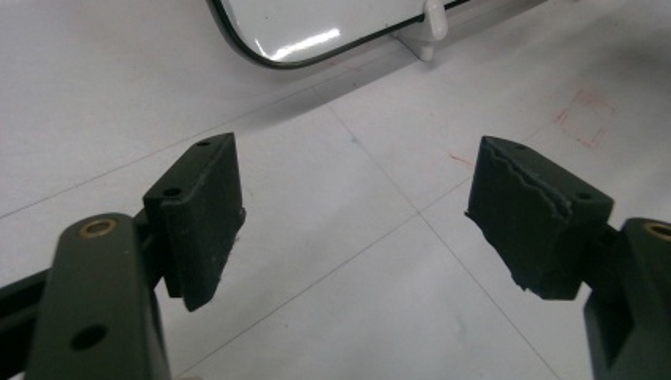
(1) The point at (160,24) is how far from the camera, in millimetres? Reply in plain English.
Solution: The point at (160,24) sits about 203 millimetres away.
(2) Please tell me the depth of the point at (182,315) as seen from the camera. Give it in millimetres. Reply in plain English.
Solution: 129 millimetres from the camera.
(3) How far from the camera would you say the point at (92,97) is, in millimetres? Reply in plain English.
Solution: Somewhere near 172 millimetres.
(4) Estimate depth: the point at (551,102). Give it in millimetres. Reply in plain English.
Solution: That's 212 millimetres.
